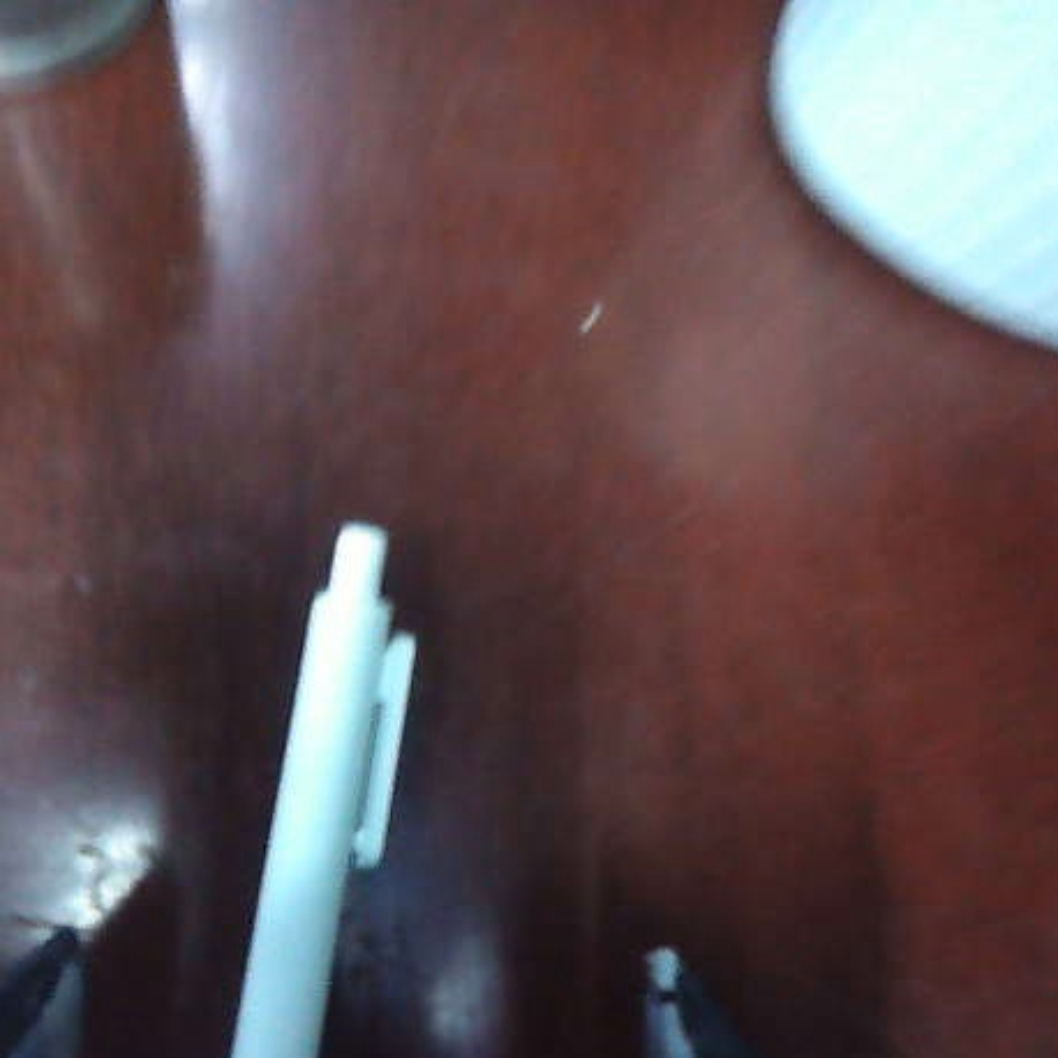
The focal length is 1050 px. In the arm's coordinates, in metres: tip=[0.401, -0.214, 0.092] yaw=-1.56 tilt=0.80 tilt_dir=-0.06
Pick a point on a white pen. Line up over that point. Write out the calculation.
White pen: at (313, 858)
Going straight down, the gripper lands at: (365, 949)
Gap right in the picture: about -0.007 m
Gap up in the picture: about 0.011 m
Picture right, in the arm's axes = (cos(yaw), sin(yaw)) = (cos(-1.56), sin(-1.56)) = (0.011, -1.000)
Picture up, in the arm's axes = (-sin(yaw), cos(yaw)) = (1.000, 0.011)
Move = gap right * picture right + gap up * picture up = -0.007 * (0.011, -1.000) + 0.011 * (1.000, 0.011) = (0.011, 0.007) m
New position = tip + move = (0.401, -0.214) + (0.011, 0.007) = (0.412, -0.207) m
Distance to move = sqrt(0.011^2 + 0.007^2) = 0.013 m
Lined up already (within 0.02 m)? 0.013 < 0.02, so yes
